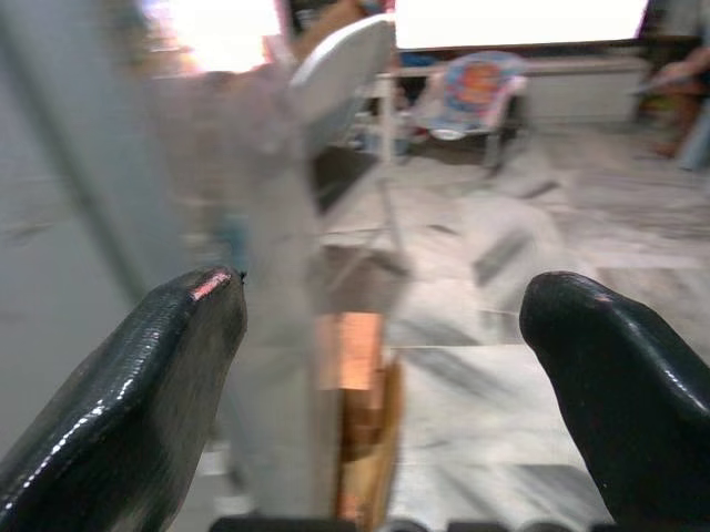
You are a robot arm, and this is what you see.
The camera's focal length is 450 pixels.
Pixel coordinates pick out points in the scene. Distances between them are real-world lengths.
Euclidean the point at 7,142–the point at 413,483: 0.854 m
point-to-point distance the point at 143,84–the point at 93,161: 0.050 m
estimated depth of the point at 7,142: 0.205 m
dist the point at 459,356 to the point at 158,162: 0.952 m
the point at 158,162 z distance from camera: 0.243 m
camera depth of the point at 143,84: 0.232 m
